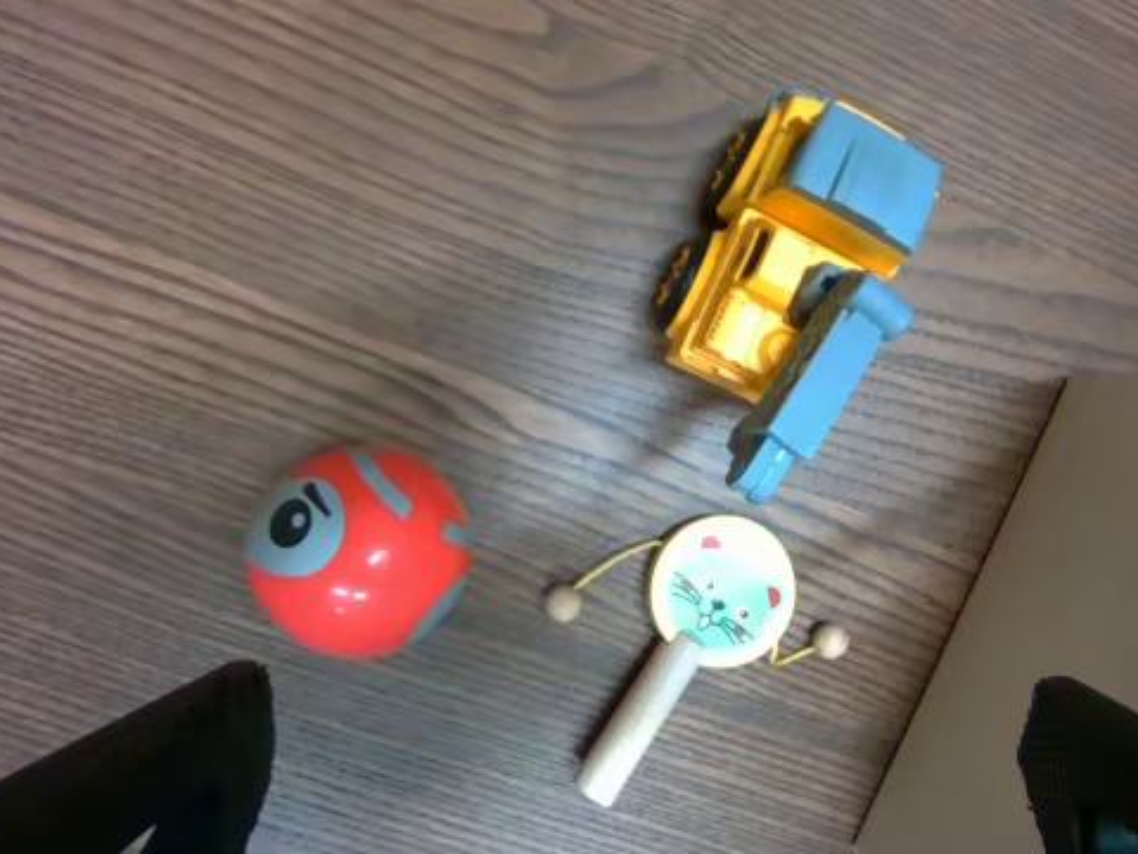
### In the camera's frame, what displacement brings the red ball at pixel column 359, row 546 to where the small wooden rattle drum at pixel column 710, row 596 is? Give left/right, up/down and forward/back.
right: 0.09m, down: 0.03m, forward: 0.06m

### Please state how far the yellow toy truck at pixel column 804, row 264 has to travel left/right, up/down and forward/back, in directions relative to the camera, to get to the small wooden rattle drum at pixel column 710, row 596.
left: 0.02m, down: 0.10m, forward: 0.04m

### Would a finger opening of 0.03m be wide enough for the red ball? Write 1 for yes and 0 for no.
0

